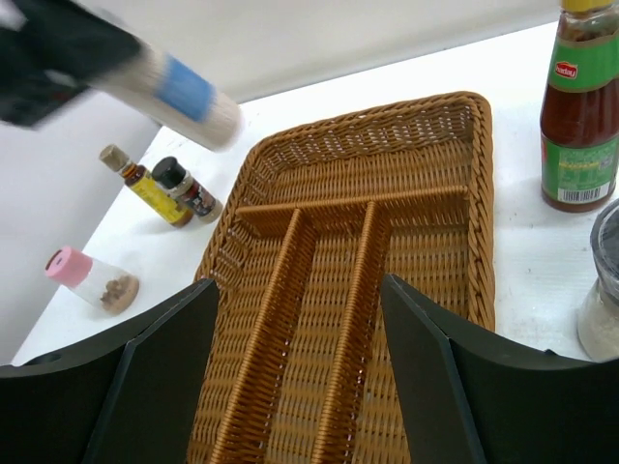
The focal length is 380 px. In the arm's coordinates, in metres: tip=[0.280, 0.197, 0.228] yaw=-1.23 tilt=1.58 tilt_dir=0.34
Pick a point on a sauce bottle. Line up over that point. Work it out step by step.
Sauce bottle: at (580, 116)
Spot straight below the gripper: (430, 413)
Gap right in the picture ~ 0.157 m
Gap up in the picture ~ 0.137 m
Picture right, in the arm's axes = (cos(yaw), sin(yaw)) = (cos(-1.23), sin(-1.23)) = (0.334, -0.942)
Picture up, in the arm's axes = (-sin(yaw), cos(yaw)) = (0.942, 0.334)
Move = gap right * picture right + gap up * picture up = 0.157 * (0.334, -0.942) + 0.137 * (0.942, 0.334) = (0.181, -0.102) m
New position = tip + move = (0.280, 0.197) + (0.181, -0.102) = (0.461, 0.095) m
Distance to move = sqrt(0.181**2 + (-0.102)**2) = 0.208 m
Already lined up (within 0.02 m)? 0.208 >= 0.02, so no
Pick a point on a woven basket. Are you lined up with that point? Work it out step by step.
Woven basket: at (368, 120)
Spot straight below the gripper: (430, 413)
Gap right in the picture ~ 0.008 m, ignoring height (the point only appears left of the landing spot because of the viewpoint)
Gap up in the picture ~ 0.295 m
Picture right, in the arm's axes = (cos(yaw), sin(yaw)) = (cos(-1.23), sin(-1.23)) = (0.334, -0.942)
Picture up, in the arm's axes = (-sin(yaw), cos(yaw)) = (0.942, 0.334)
Move = gap right * picture right + gap up * picture up = 0.008 * (0.334, -0.942) + 0.295 * (0.942, 0.334) = (0.281, 0.091) m
New position = tip + move = (0.280, 0.197) + (0.281, 0.091) = (0.561, 0.288) m
Distance to move = sqrt(0.281**2 + 0.091**2) = 0.295 m
Lined up (within 0.02 m)? 0.295 >= 0.02, so no
